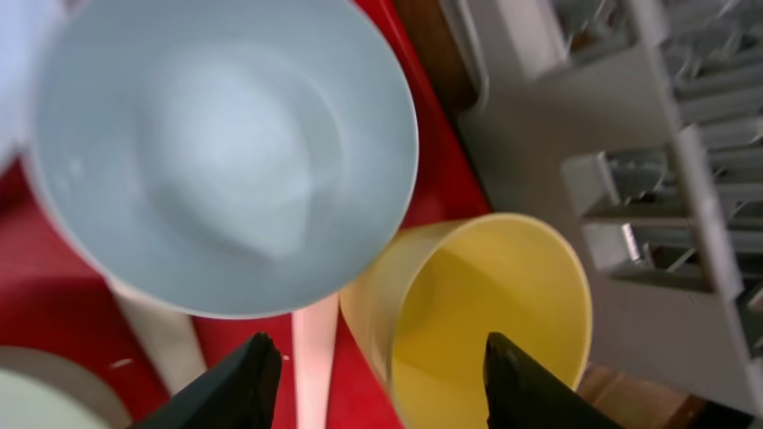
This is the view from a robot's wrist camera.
On a round trip from its current spot to the yellow cup at 489,322 and back, does the gripper's outbound leg head left in the camera view?
no
If you push the yellow cup at 489,322 sideways from its right side, as seen from the camera, does it move toward the gripper or away from the gripper?
toward the gripper
